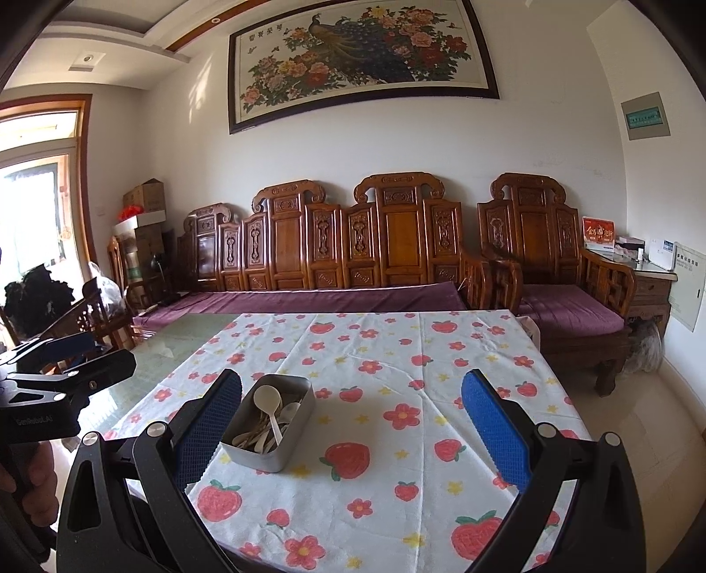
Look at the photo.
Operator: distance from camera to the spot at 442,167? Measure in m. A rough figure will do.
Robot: 1.4 metres
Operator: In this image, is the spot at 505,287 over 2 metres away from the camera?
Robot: No
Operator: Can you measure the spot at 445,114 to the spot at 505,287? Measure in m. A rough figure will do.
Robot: 1.1 metres
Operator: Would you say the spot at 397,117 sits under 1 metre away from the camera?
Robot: No
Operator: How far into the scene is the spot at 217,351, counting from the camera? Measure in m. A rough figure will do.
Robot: 0.8 metres
